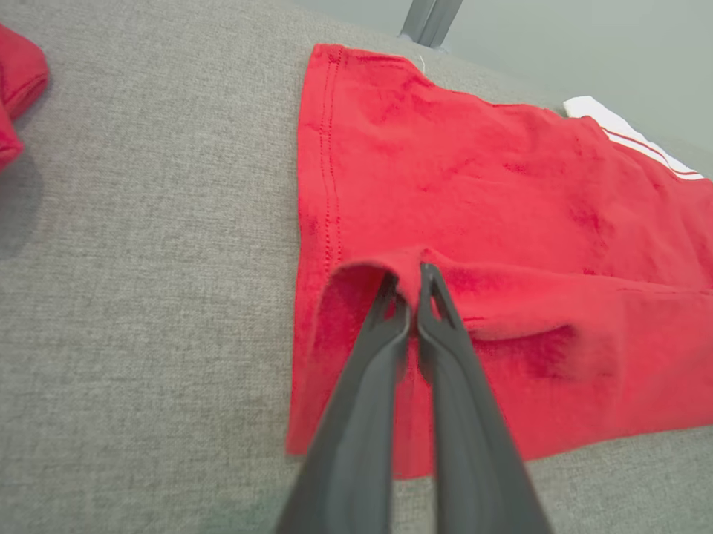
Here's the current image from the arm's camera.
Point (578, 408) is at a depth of 6.0 inches.
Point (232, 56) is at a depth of 8.5 inches.
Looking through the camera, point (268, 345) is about 5.5 inches away.
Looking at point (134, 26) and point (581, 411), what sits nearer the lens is point (581, 411).
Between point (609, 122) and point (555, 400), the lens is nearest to point (555, 400).
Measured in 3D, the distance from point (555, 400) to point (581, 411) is 0.6 inches.
